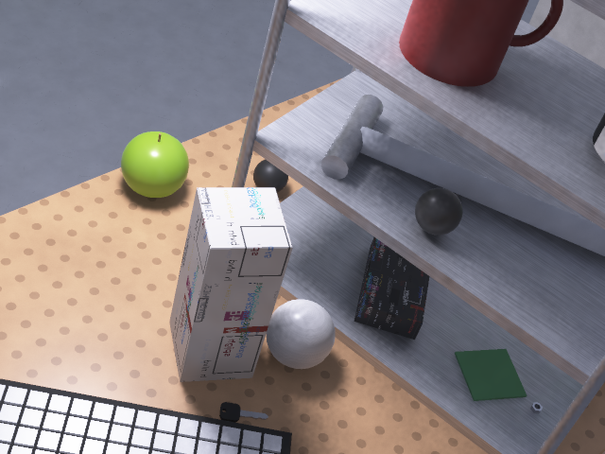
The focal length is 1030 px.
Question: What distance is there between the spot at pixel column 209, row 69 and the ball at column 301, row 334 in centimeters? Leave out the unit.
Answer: 169.2

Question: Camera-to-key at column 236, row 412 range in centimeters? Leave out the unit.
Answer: 94.4

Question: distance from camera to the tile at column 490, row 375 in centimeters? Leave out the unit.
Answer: 102.7

